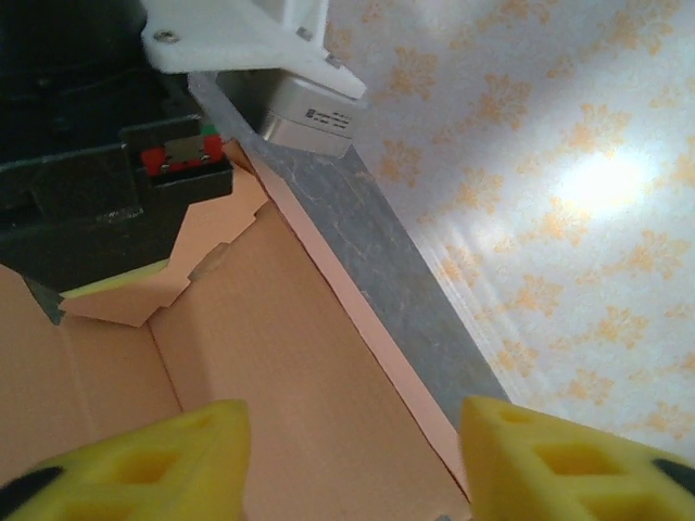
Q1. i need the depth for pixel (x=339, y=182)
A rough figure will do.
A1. Around 43 centimetres.

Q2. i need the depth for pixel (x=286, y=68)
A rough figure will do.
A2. Around 12 centimetres.

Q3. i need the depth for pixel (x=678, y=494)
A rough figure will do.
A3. Around 6 centimetres.

